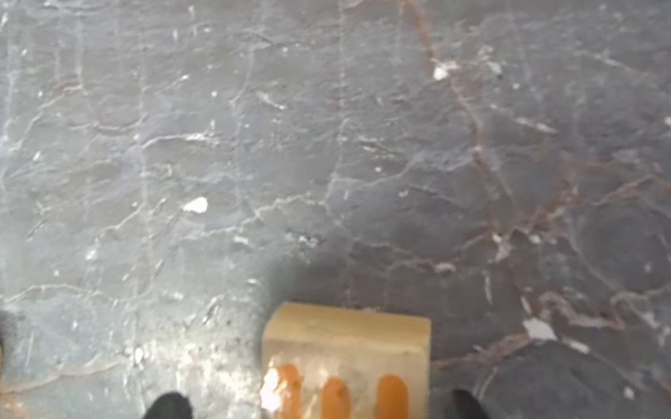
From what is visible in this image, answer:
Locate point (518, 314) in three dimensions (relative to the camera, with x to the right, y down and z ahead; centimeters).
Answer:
(3.4, 1.7, 11.0)

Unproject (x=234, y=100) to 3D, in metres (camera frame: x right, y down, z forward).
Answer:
(-0.022, -0.022, 0.116)

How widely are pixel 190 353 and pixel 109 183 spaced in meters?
0.04

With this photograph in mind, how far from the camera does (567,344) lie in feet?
0.36

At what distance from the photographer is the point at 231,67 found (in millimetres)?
115

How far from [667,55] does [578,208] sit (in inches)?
1.17

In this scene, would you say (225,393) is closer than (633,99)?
No

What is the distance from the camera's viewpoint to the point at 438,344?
0.374ft

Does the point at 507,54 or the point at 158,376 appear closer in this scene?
the point at 507,54

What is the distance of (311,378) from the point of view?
10.7 centimetres

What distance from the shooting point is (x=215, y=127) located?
118 millimetres

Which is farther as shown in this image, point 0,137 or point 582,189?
point 0,137

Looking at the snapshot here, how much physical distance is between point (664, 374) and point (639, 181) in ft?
0.11

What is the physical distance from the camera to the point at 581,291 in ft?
0.35

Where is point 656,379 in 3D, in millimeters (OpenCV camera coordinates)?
(57, 27, 106)

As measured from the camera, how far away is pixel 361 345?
0.344ft

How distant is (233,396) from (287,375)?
23 mm

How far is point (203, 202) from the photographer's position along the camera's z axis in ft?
0.40

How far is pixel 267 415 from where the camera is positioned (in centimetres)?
10.9

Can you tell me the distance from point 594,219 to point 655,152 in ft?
0.05
